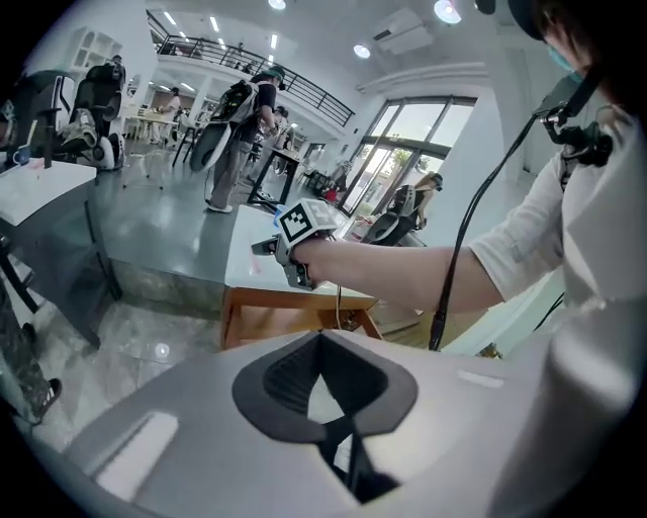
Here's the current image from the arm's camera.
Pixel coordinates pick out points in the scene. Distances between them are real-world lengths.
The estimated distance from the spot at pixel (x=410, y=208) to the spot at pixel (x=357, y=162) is 3.5 m.
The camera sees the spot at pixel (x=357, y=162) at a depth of 4.2 m.
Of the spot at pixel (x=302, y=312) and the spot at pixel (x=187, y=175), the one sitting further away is the spot at pixel (x=187, y=175).
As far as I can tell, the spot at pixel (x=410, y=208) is 1.7 m from the camera.
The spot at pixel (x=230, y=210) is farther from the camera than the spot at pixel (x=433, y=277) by 1.3 m.
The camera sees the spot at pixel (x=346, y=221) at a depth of 3.6 m.
